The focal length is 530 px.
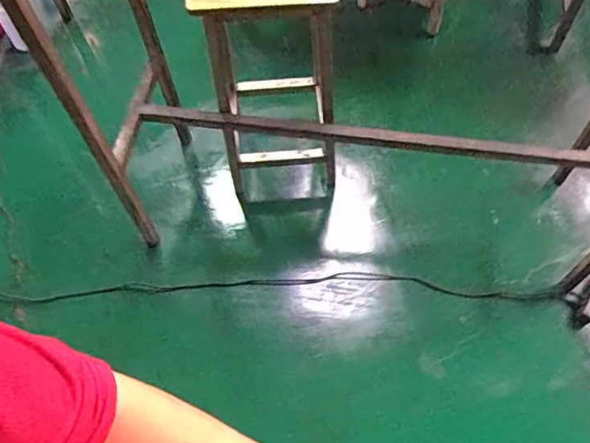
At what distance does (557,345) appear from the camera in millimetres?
1321

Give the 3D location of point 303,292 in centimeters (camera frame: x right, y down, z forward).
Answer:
(2.5, 20.3, 145.7)

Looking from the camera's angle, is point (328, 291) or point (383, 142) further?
point (328, 291)

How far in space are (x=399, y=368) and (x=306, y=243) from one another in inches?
21.45

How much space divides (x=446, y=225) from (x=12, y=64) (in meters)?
1.379

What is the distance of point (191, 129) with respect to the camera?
1517mm

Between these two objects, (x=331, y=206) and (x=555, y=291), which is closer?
(x=555, y=291)

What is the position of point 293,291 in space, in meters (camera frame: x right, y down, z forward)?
(-0.002, 0.199, 1.460)

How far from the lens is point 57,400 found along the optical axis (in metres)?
0.321

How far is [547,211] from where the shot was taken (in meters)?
1.482

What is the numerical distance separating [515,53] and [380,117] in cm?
51.9

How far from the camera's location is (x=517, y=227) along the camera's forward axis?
1485 millimetres

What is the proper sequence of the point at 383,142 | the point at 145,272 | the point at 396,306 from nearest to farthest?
the point at 383,142
the point at 396,306
the point at 145,272

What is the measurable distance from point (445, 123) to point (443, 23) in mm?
349

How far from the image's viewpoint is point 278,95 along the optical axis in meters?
1.671

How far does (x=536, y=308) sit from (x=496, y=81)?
0.890 meters

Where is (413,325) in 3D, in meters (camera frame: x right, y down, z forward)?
(0.319, 0.282, 1.364)

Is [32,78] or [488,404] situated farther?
[32,78]

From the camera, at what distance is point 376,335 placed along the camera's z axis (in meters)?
1.372

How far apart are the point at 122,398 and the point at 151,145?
1453 mm

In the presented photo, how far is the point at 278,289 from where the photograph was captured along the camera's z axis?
1.466m

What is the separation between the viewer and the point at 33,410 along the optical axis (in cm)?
30.2

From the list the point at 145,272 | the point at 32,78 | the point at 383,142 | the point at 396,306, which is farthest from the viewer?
the point at 32,78
